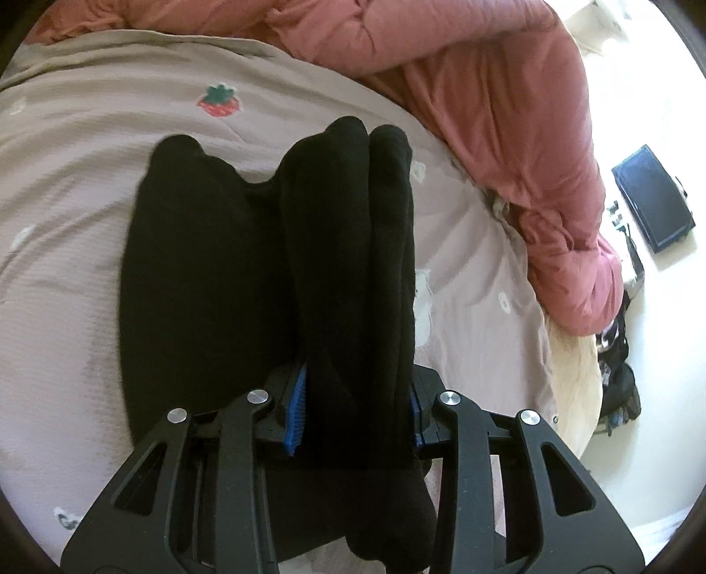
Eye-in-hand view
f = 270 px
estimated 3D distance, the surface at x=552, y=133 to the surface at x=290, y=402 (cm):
46.1
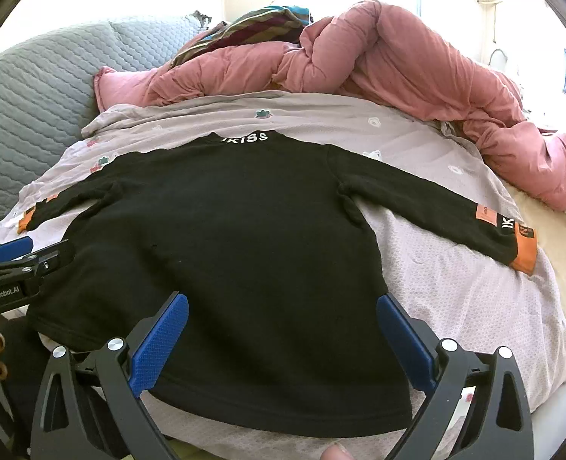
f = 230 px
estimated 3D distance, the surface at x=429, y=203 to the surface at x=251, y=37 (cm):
74.0
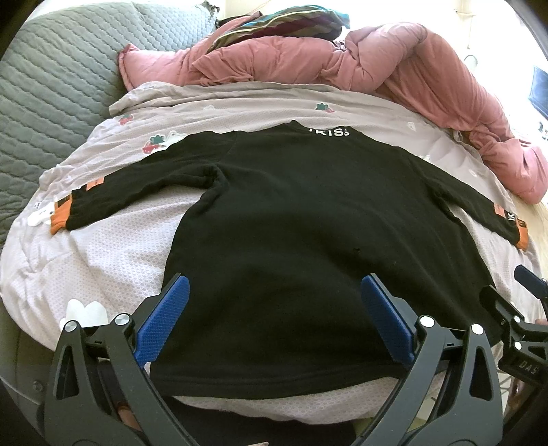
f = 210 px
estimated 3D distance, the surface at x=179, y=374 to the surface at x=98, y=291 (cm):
12.1
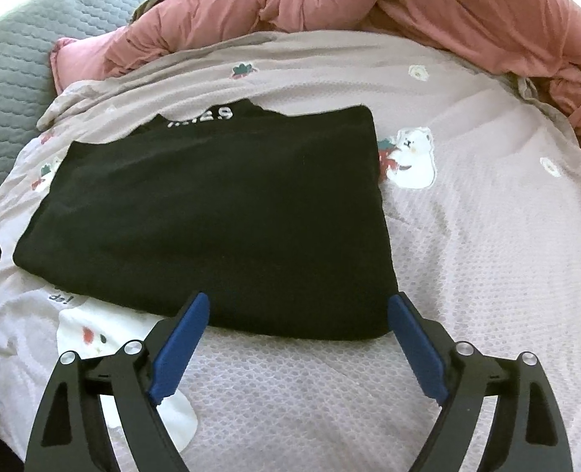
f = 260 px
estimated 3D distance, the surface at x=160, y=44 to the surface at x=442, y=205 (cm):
61.2
